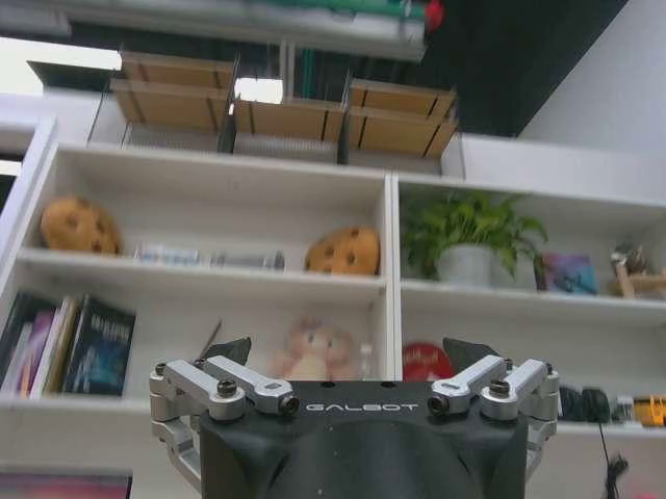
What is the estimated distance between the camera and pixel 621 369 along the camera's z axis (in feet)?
3.456

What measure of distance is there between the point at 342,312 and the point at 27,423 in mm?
694

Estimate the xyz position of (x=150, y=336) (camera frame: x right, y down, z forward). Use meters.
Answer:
(-0.404, 0.189, 0.918)

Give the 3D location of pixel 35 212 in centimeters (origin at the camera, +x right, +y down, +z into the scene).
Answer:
(-58.7, -8.1, 80.7)

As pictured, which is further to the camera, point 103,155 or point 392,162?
point 392,162

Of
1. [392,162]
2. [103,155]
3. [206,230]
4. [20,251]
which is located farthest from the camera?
[392,162]

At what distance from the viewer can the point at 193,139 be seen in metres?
1.845

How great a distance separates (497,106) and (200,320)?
385.3 cm

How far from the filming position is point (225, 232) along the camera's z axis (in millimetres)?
1045

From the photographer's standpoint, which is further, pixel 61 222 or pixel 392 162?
pixel 392 162

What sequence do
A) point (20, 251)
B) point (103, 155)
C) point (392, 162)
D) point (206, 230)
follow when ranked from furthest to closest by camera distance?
point (392, 162) > point (206, 230) > point (103, 155) > point (20, 251)

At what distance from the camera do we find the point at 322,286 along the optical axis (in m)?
0.877

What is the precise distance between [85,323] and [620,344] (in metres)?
1.289

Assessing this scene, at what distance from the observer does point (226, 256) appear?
1.033 metres

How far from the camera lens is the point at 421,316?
1.017 meters

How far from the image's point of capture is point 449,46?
11.793 feet

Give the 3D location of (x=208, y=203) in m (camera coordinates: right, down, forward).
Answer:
(-0.313, -0.130, 1.060)

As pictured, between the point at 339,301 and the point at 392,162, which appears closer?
the point at 339,301

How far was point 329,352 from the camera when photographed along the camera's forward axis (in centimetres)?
89.8

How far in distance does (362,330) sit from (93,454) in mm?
621

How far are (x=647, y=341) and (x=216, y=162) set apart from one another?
121.5 centimetres

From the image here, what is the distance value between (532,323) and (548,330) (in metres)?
0.050

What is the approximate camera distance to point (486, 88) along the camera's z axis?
3828mm
